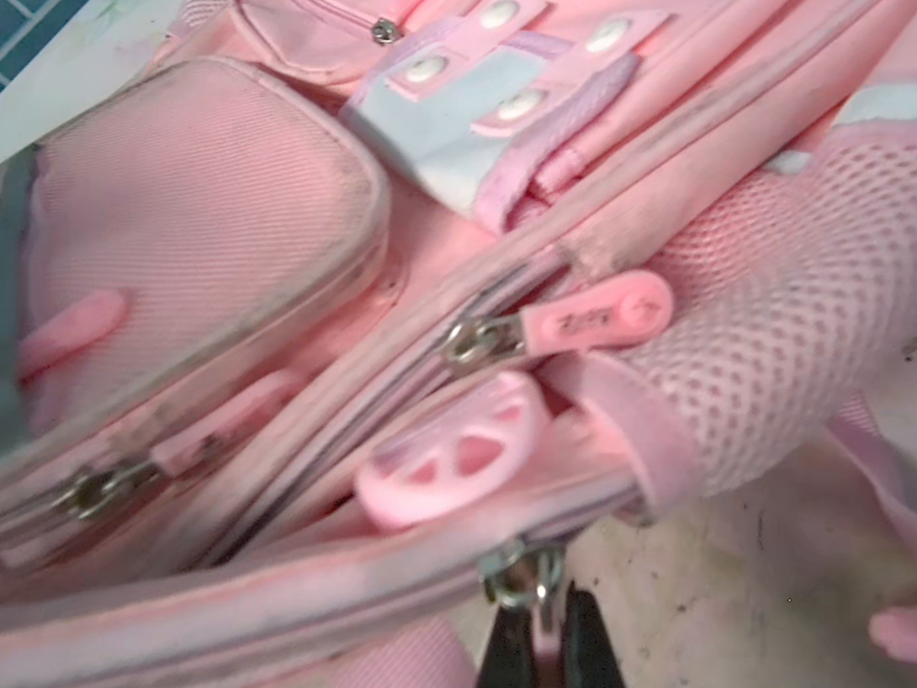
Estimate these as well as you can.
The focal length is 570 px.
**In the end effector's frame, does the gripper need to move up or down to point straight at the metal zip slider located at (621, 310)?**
Up

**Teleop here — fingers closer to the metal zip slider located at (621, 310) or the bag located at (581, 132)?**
The metal zip slider

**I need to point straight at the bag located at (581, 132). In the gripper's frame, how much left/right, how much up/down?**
Right: 1.0 cm / up: 6.3 cm

